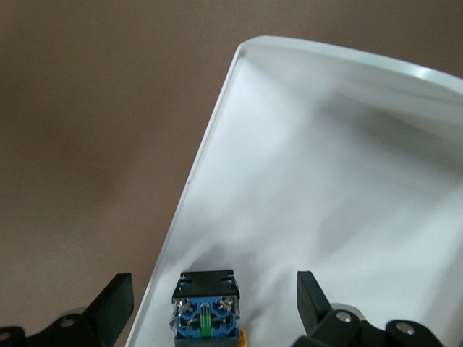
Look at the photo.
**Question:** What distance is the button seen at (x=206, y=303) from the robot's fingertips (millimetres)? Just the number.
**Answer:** 16

